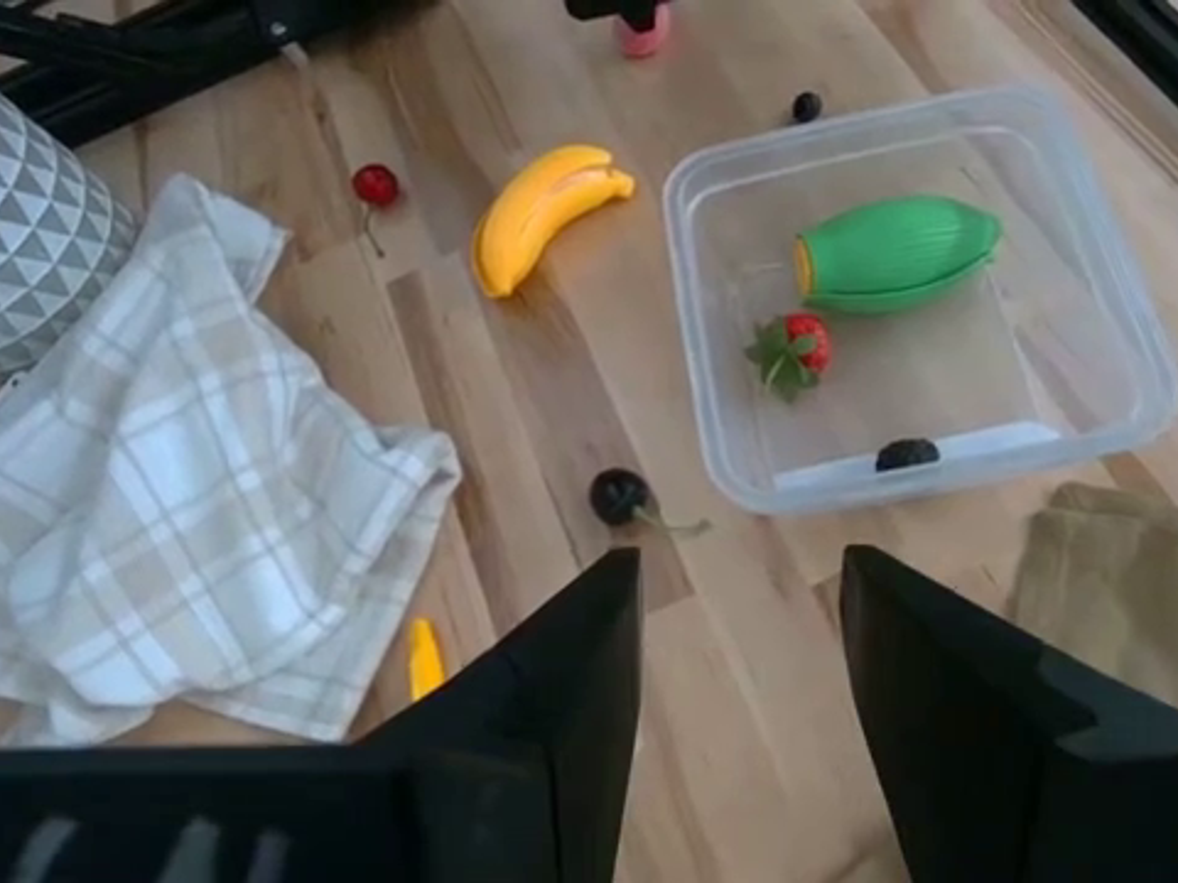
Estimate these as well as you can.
Would a small pan to the right move the strawberry near (793, 349) closer to the edge of the picture?
Answer:
no
Packing a shelf left to right in the order shown in the photo, does the red cherry near (379, 185) go in after or before the strawberry near (793, 349)?
Answer:
before
Would the tub near (955, 374) be cut away before the middle if you cropped the photo bit by bit from its left side?
Answer:
no
In image coordinates where y increases downward, which object has the smaller y value: the strawberry near (793, 349) or the red cherry near (379, 185)?
Answer:
the red cherry
Is a small leftward camera yaw a good way to centre the tub near (955, 374)?
Answer:
no
